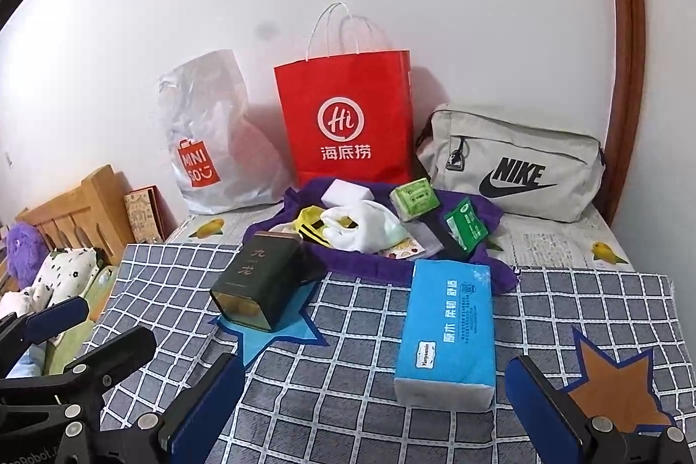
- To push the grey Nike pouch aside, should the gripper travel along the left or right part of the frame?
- right
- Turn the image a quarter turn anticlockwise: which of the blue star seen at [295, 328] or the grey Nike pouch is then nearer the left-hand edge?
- the grey Nike pouch
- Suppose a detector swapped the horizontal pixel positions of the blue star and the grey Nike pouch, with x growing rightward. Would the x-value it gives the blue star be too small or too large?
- too large
